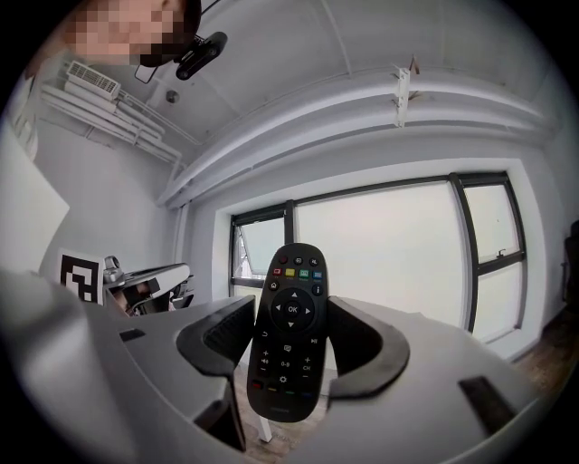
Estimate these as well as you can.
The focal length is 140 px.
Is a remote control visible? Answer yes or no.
Yes.
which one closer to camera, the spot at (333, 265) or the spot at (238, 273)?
spot at (333, 265)
